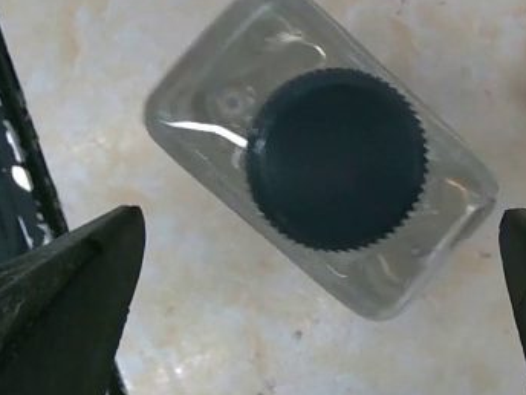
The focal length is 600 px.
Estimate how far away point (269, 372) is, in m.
0.29
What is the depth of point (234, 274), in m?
0.29
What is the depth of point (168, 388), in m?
0.29
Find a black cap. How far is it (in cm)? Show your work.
Position in the image: (335, 155)
Opposite edges: (336, 69), (336, 250)
Size in pixels = 250 - 69 = 181 px
True size ≈ 3.4 cm
Depth = focal length * true size / size in pixels = 600 * 3.4 / 181 = 11.3 cm
